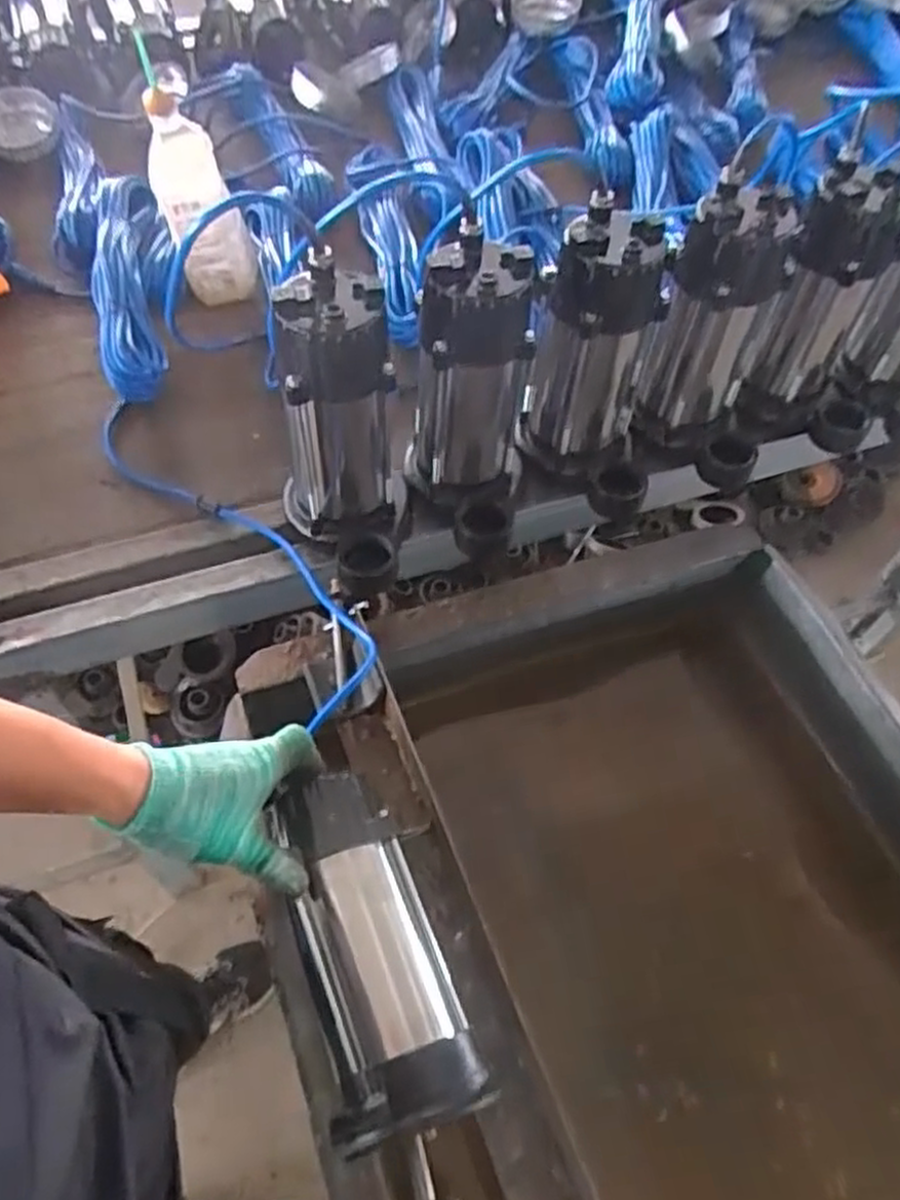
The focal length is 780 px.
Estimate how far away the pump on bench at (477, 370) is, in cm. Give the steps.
Edge pixels: (481, 229), (454, 540)
Actual span ≈ 27.7 cm
Span in the image = √((481 - 454)² + (540 - 229)²) = 312 px
Depth = focal length × actual span / span in the image = 780 × 27.7 / 312 = 69.2 cm
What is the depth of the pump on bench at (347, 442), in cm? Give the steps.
Edge pixels: (327, 246), (352, 600)
Actual span ≈ 30.3 cm
Span in the image = √((352 - 327)² + (600 - 246)²) = 355 px
Depth = focal length × actual span / span in the image = 780 × 30.3 / 355 = 66.6 cm
